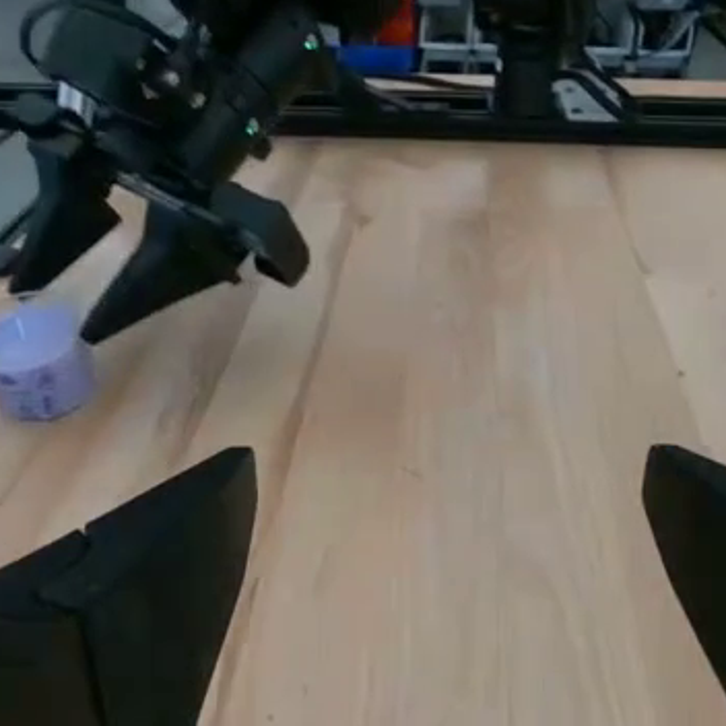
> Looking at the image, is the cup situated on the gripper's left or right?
left
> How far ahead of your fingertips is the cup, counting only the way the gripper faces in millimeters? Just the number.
190
